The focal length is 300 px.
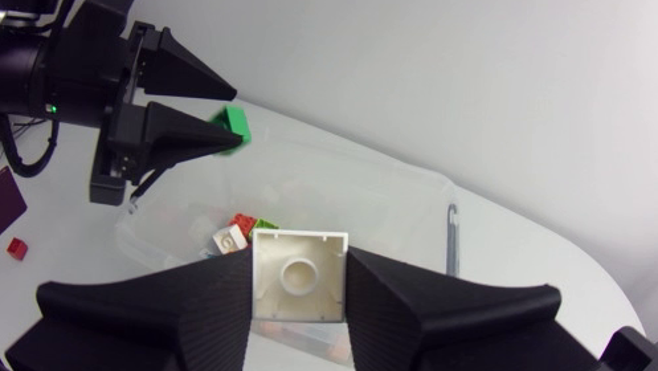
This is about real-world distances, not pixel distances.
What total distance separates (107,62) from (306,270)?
0.18m

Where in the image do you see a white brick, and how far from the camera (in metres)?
[298,281], 0.095 metres

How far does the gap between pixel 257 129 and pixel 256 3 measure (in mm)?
396

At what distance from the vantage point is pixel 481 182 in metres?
0.56

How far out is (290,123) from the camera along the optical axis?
0.66 meters

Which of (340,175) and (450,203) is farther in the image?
(340,175)

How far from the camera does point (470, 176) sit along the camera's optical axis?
56.1cm

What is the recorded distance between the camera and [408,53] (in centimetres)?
47.9

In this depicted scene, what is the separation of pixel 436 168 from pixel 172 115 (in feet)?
1.74

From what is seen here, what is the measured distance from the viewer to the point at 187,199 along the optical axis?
0.981 ft

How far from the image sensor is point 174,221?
283 mm

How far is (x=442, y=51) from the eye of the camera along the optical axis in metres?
0.45

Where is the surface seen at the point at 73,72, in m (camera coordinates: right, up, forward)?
(-0.164, 0.073, 0.132)

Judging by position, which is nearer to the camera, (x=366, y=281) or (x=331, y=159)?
(x=366, y=281)

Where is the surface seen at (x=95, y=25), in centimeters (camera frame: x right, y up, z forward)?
(-15.7, 10.9, 13.8)

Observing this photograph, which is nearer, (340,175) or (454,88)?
(340,175)

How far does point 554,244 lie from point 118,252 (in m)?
0.78

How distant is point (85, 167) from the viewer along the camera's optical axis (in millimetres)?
476
